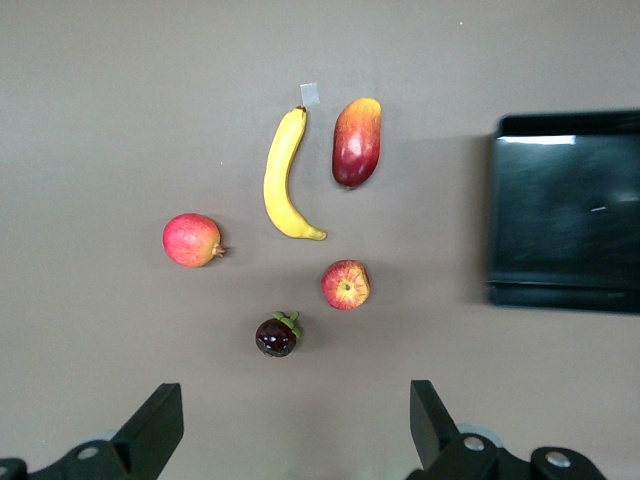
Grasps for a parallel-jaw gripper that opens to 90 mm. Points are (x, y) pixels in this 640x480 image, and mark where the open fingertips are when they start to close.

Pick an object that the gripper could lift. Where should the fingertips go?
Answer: [[326, 142], [386, 145]]

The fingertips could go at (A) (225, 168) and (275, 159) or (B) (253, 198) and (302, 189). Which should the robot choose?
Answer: B

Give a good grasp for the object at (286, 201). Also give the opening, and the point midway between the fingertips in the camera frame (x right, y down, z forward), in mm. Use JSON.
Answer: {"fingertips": [[259, 185], [297, 178]], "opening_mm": 57, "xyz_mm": [-65, -91, 563]}

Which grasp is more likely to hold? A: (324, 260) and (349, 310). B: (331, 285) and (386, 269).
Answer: A

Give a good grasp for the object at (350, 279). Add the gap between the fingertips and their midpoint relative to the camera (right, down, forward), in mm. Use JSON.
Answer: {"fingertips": [[315, 284], [375, 279]], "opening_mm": 86, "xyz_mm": [32, 54, 563]}

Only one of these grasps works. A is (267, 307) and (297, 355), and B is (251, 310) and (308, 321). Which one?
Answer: A

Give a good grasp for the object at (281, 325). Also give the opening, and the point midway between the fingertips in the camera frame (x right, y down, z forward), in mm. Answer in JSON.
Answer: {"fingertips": [[252, 324], [303, 341]], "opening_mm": 83, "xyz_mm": [-68, 135, 589]}

